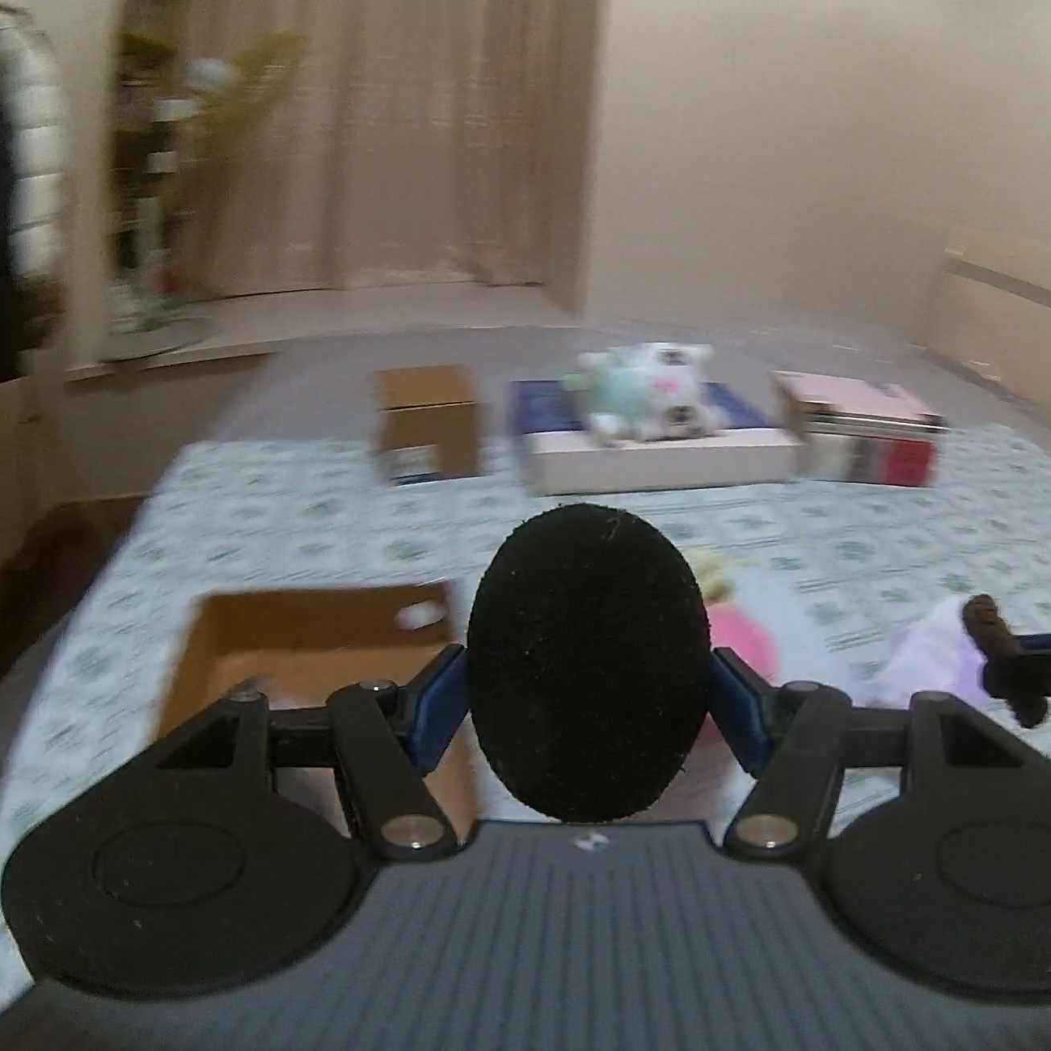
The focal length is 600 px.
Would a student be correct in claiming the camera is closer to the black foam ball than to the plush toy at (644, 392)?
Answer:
Yes.
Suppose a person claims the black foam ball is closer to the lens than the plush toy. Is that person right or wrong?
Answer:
Right.
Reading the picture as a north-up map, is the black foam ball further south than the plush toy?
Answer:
Yes.
